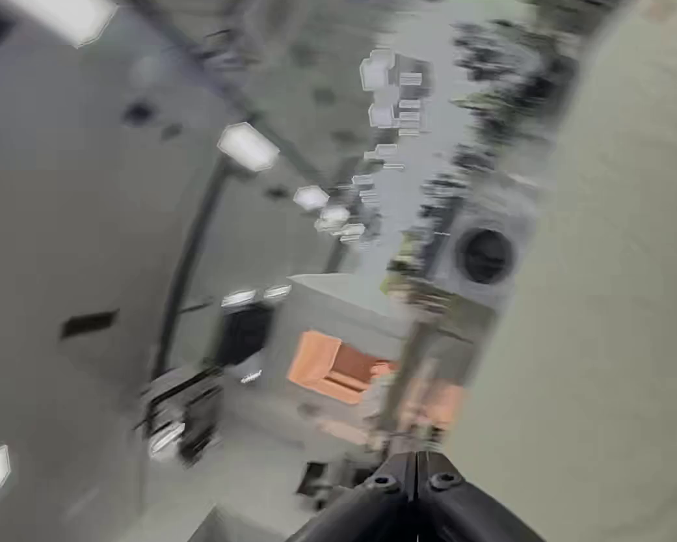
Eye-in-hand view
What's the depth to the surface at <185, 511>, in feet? 14.9 feet.
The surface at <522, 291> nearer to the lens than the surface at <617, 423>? Nope.
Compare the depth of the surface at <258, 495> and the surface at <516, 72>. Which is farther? The surface at <258, 495>.
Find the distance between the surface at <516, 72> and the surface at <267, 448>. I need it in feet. 25.3 feet.
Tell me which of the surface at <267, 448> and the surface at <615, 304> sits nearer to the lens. The surface at <615, 304>.
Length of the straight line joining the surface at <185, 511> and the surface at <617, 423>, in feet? 19.9 feet.
